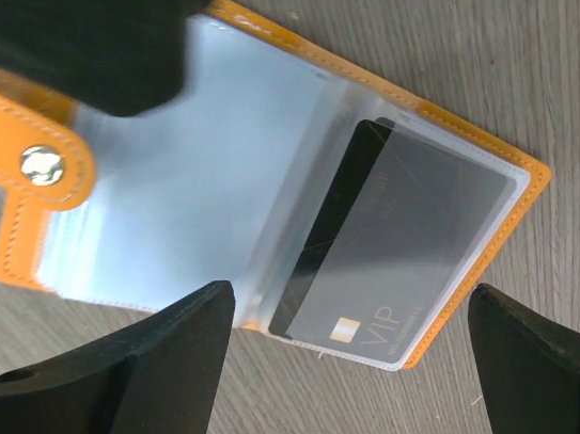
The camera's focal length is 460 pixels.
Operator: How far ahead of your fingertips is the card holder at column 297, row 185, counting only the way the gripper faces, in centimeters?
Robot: 2.3 centimetres
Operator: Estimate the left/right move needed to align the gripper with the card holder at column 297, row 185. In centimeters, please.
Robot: 1.5 centimetres left
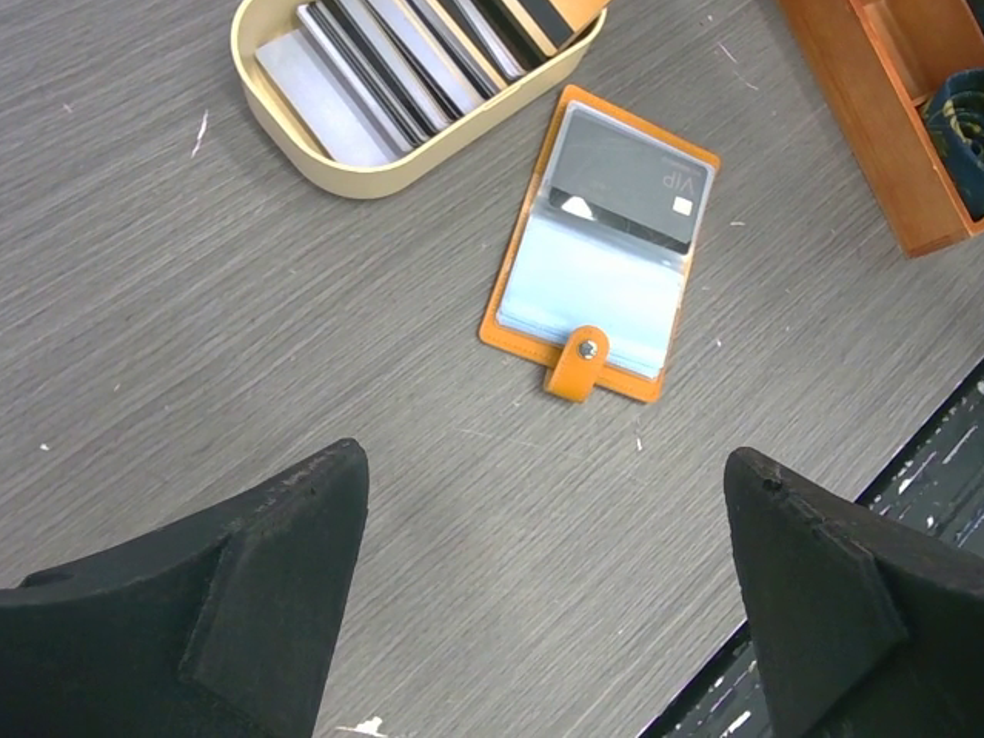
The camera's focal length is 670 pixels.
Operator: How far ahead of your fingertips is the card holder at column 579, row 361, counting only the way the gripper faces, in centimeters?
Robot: 13.8 centimetres
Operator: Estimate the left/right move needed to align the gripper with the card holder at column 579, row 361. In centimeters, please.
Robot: 1.6 centimetres right
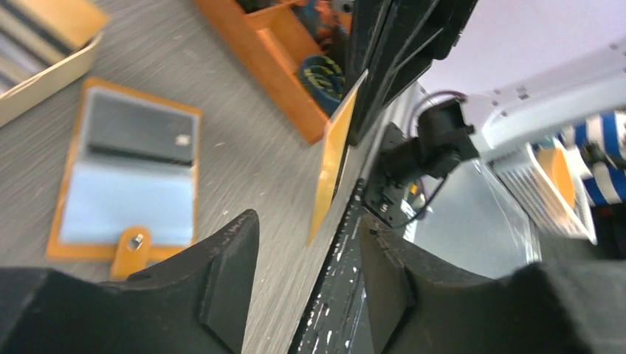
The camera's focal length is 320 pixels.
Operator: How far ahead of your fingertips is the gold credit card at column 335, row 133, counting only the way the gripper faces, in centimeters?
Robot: 1.5 centimetres
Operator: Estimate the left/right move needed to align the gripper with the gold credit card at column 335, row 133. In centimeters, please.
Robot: 1.2 centimetres right
